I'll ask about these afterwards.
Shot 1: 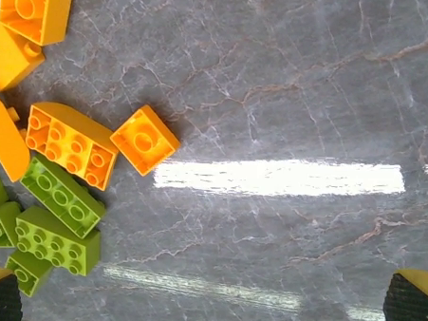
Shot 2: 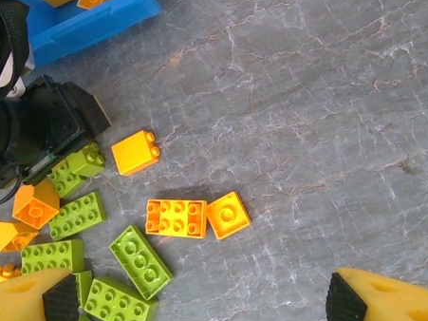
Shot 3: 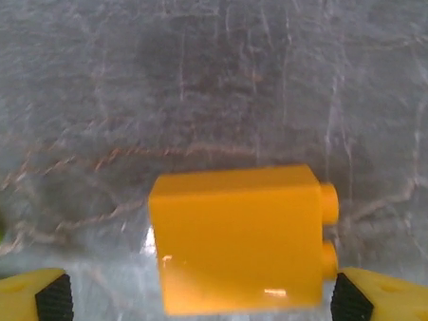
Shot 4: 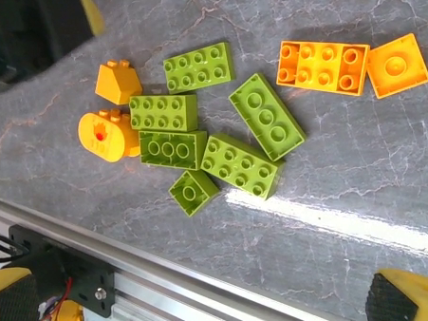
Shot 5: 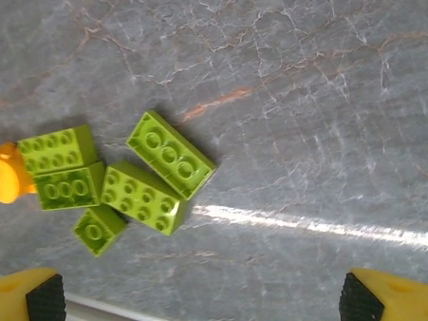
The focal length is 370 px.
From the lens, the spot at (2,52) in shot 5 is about 31.7 cm away.
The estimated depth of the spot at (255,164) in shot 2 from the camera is 33.8 cm.
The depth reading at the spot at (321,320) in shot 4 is 31.8 cm.
